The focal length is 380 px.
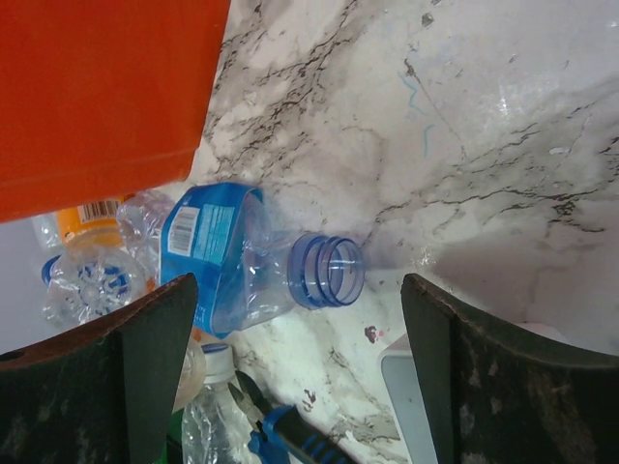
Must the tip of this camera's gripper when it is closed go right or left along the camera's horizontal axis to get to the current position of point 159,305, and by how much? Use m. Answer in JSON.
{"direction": "left", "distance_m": 0.041}

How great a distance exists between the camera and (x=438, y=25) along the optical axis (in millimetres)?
130

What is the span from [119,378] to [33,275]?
725 millimetres

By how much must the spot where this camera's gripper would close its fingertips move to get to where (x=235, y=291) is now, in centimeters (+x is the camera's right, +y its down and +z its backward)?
(-3.6, 1.2, -5.9)

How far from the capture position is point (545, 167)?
0.386ft

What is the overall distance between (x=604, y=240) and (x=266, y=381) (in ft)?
0.74

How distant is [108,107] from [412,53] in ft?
0.51

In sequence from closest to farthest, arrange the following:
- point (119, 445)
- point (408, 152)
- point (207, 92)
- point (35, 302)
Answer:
point (119, 445) < point (408, 152) < point (207, 92) < point (35, 302)

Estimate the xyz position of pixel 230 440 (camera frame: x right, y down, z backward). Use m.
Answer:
(-0.062, 0.156, -0.286)

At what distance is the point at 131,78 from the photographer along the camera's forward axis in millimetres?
193

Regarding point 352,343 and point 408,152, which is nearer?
point 408,152

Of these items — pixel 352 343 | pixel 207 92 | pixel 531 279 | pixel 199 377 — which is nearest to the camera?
pixel 531 279

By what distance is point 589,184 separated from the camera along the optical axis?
0.11m

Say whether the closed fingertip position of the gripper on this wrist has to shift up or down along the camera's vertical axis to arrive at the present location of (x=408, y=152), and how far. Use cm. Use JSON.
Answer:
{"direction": "up", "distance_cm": 5.2}

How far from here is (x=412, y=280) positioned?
13.7 centimetres

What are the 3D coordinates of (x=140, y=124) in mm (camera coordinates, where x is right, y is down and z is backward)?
(-98, -63, -215)

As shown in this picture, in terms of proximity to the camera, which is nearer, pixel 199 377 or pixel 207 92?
pixel 207 92

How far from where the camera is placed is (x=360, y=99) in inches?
6.27

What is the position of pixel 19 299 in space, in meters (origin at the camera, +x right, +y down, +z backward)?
(-0.505, 0.111, -0.646)

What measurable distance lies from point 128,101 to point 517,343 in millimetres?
209

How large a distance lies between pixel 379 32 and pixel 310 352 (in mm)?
172

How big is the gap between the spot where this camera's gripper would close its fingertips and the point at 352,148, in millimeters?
65

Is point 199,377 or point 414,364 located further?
point 199,377

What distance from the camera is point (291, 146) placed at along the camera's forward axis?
195 millimetres

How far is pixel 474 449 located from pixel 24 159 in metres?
0.22

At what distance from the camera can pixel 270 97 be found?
197 millimetres

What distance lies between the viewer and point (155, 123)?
0.726 feet
